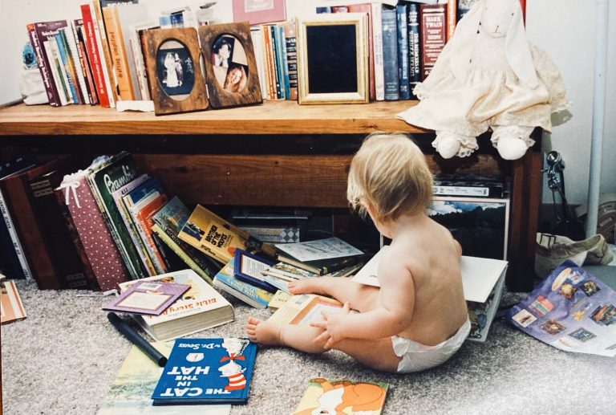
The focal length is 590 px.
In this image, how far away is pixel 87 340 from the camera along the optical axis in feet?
4.69

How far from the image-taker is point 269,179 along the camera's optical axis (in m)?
1.72

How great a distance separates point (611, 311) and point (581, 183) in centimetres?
57

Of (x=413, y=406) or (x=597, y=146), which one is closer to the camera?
(x=413, y=406)

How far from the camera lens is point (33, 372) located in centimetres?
132

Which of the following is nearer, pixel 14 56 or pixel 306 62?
pixel 306 62

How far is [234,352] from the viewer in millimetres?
1291

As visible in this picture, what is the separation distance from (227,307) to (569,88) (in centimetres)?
112

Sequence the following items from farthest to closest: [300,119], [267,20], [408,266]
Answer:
[267,20]
[300,119]
[408,266]

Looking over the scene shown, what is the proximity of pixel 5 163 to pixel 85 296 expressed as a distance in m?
0.50

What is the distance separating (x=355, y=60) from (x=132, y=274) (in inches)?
33.6

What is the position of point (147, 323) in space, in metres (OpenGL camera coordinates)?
(-0.38, -0.27, -1.40)

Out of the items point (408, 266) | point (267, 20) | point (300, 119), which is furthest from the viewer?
point (267, 20)

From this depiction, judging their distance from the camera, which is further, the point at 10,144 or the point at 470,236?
the point at 10,144

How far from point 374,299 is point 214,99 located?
721mm

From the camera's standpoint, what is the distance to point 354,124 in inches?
57.2

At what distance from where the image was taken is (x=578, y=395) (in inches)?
43.4

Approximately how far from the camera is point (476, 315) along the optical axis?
1.32m

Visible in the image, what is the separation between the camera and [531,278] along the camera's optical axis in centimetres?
150

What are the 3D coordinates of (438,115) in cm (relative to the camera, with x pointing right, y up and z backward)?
(31, 22, -140)

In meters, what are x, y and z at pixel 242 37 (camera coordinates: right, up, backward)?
(-0.18, 0.47, -1.64)

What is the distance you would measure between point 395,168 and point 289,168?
0.62m

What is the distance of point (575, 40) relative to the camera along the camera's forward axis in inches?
64.0
